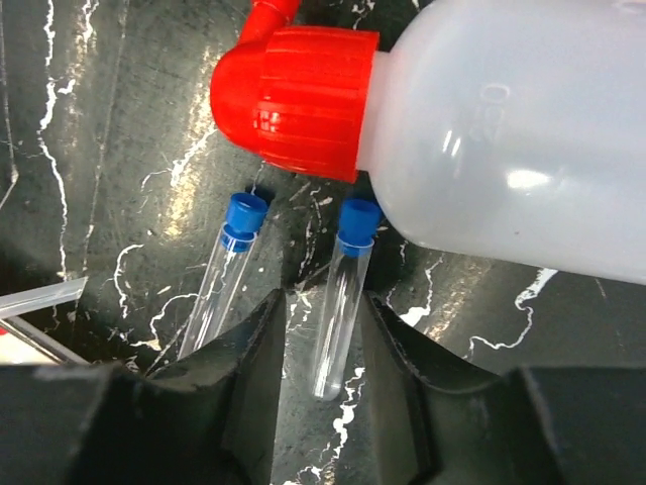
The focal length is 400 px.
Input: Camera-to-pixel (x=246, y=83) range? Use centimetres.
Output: 8.5
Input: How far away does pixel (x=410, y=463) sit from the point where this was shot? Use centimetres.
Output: 6.4
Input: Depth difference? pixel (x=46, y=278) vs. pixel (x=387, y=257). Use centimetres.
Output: 2.6
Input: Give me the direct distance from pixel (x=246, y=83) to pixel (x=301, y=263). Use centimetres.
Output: 7.8
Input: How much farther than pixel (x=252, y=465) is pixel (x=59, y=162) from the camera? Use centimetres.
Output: 7.0
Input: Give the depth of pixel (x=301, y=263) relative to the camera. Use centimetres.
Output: 15.0
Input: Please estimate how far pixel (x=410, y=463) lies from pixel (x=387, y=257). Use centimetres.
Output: 8.7
